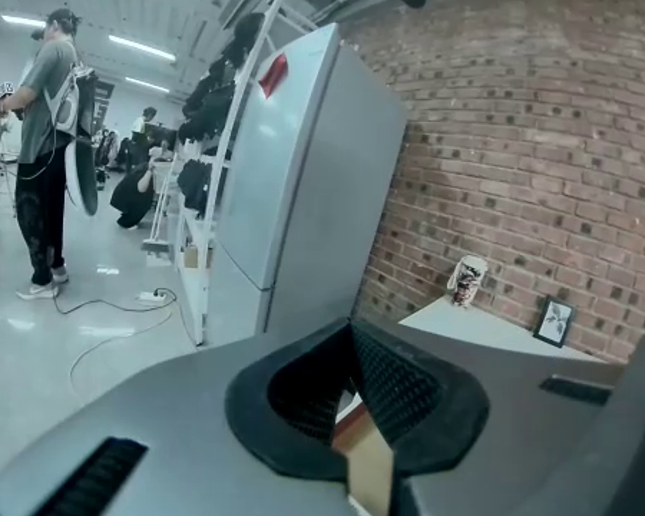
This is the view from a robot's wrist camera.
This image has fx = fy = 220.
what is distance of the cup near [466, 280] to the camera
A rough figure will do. 25 in
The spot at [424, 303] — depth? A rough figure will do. 34 in
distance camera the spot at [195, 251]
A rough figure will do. 60 in
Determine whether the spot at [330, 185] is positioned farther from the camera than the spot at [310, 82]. yes
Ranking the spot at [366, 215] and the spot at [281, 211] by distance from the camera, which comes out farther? the spot at [366, 215]
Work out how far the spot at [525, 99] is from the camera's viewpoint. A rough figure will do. 18 in
